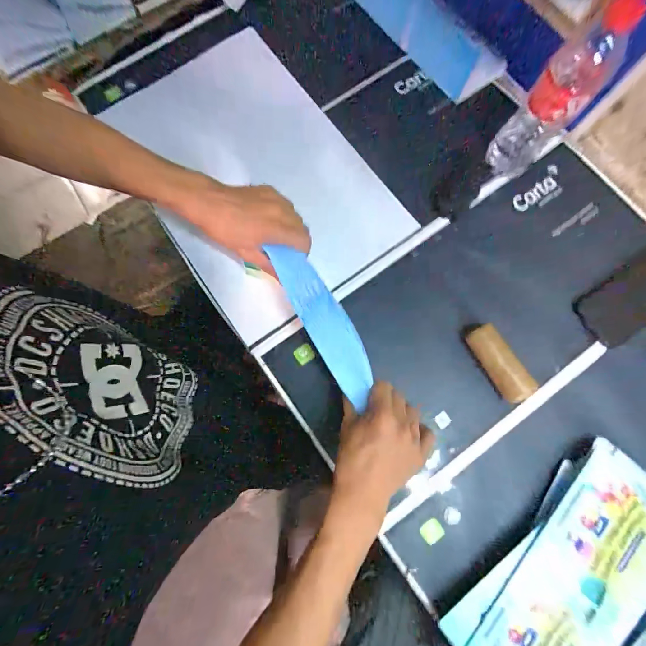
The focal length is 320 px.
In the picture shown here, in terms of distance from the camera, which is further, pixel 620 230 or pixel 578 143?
pixel 578 143

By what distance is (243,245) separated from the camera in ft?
1.185

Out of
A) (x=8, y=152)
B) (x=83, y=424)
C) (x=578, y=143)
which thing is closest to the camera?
(x=83, y=424)

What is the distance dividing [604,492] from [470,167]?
578mm

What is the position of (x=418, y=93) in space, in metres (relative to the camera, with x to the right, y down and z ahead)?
(0.176, -0.425, 0.592)

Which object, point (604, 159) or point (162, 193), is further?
point (604, 159)

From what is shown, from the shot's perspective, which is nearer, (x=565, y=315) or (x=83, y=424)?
(x=83, y=424)

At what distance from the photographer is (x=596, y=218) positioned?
0.508 m

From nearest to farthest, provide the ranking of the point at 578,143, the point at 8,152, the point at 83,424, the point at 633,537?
1. the point at 83,424
2. the point at 8,152
3. the point at 633,537
4. the point at 578,143

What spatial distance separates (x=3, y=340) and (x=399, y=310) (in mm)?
438

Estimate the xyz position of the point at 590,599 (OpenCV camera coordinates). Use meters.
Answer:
(0.312, 0.322, 0.373)

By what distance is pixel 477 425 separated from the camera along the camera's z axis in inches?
17.18

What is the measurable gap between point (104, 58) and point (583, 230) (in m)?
0.833

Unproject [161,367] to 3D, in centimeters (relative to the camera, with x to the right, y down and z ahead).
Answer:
(-18.0, 5.0, 35.6)

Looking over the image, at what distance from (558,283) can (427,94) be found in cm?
41.1

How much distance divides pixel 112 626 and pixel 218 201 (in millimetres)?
355

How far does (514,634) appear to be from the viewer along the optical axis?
367 mm

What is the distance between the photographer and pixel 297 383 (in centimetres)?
46.5

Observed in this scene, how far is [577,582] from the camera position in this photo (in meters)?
0.375

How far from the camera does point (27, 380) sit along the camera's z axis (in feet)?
0.743

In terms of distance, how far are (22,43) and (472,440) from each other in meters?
0.934

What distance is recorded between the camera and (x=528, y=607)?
37.5 cm

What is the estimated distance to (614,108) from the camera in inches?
19.11
